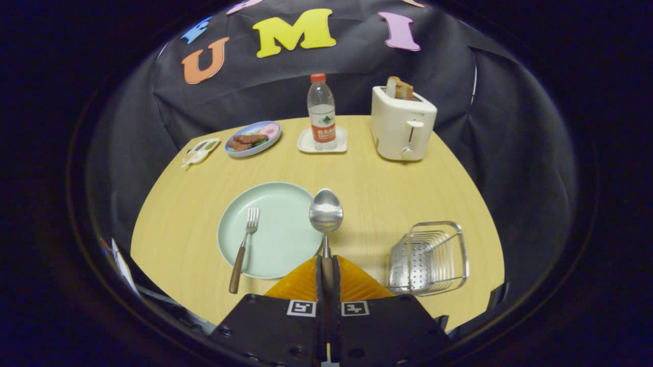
straight-line distance the point at [396, 80] to the plate @ [286, 240] = 47.8 centimetres
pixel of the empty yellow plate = Not visible
